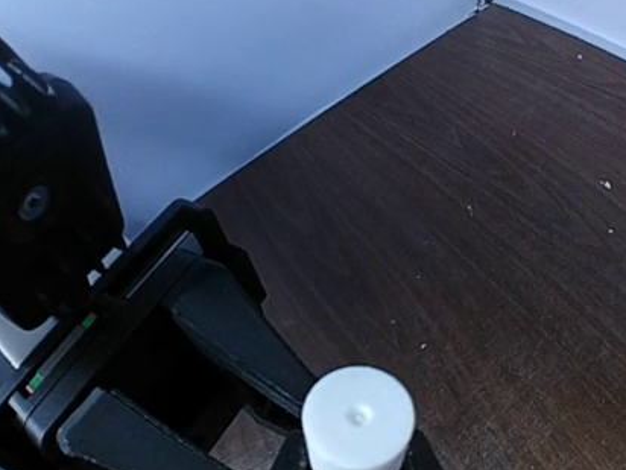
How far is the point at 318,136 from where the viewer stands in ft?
2.18

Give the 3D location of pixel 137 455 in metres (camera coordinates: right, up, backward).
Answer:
(-0.041, -0.052, -0.109)

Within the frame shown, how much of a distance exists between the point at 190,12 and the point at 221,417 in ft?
1.80

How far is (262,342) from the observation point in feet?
0.41

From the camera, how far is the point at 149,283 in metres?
0.14

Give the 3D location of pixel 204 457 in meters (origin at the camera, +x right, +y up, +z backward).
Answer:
(-0.025, -0.051, -0.110)

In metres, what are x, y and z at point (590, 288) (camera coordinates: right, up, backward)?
(0.235, -0.050, -0.396)

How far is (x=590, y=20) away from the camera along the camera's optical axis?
1.902 ft

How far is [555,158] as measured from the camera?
48.9 cm

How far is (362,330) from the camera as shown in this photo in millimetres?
467

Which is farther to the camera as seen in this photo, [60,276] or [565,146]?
[565,146]

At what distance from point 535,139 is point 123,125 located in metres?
0.50

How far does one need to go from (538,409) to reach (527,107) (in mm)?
349

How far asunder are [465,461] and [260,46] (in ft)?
1.80

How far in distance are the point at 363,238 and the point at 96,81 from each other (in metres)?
0.38

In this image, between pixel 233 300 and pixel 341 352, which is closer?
pixel 233 300

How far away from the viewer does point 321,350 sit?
18.57 inches

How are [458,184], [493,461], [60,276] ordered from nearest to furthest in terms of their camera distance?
[60,276]
[493,461]
[458,184]

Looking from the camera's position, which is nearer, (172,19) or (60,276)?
(60,276)

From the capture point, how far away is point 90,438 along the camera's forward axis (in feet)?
0.36

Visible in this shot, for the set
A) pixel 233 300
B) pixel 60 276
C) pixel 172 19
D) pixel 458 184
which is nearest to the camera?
pixel 60 276

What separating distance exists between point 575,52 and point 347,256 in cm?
39.0

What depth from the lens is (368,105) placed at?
2.169 ft
